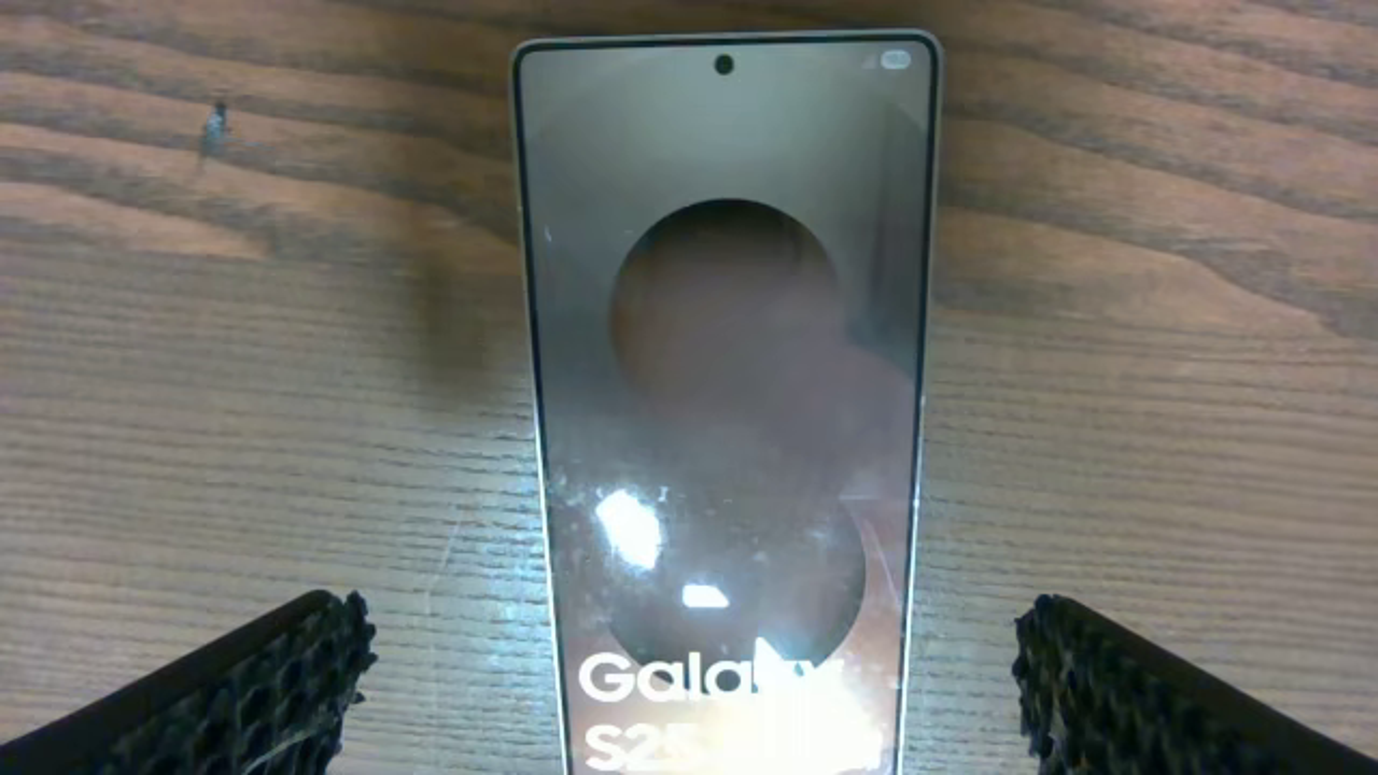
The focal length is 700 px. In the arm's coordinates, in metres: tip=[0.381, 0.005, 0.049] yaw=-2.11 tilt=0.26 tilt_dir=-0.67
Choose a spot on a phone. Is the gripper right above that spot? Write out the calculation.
Phone: at (728, 151)
Where the gripper would land: (681, 506)
Gap right in the image ≈ 0.008 m
Gap up in the image ≈ 0.069 m
Image right, in the arm's axes = (cos(yaw), sin(yaw)) = (cos(-2.11), sin(-2.11)) = (-0.513, -0.858)
Image up, in the arm's axes = (-sin(yaw), cos(yaw)) = (0.858, -0.513)
Move = gap right * image right + gap up * image up = 0.008 * (-0.513, -0.858) + 0.069 * (0.858, -0.513) = (0.055, -0.042) m
New position = tip + move = (0.381, 0.005) + (0.055, -0.042) = (0.436, -0.037) m
Distance to move = sqrt(0.055^2 + (-0.042)^2) = 0.069 m
Lined up (within 0.02 m)? 0.069 >= 0.02, so no
